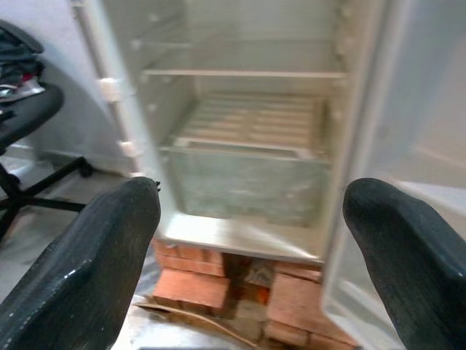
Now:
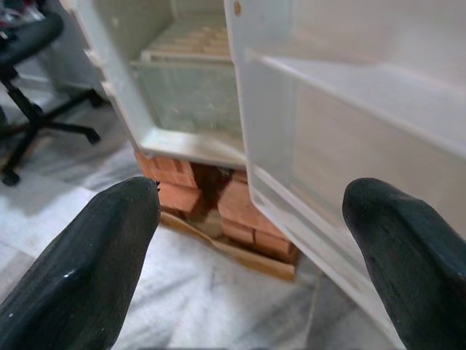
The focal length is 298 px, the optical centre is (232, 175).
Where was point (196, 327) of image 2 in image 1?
out of view
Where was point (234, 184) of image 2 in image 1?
[280, 279]
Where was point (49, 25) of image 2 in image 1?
[49, 100]
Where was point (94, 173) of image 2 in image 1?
hidden
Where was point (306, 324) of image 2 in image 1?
out of view
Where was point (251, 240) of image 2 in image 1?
[304, 343]
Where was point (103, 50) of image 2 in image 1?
[139, 140]
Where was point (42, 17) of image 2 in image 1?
[42, 91]
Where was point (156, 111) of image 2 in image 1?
[182, 196]
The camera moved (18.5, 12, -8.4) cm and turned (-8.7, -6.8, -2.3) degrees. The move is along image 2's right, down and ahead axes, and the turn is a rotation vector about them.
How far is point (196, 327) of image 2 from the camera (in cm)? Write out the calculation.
Match in image 1: out of view, so can't triangulate
Estimated depth ≈ 76.0 cm
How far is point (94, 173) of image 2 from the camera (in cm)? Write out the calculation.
Match in image 1: hidden, so can't triangulate
Estimated depth ≈ 118.2 cm
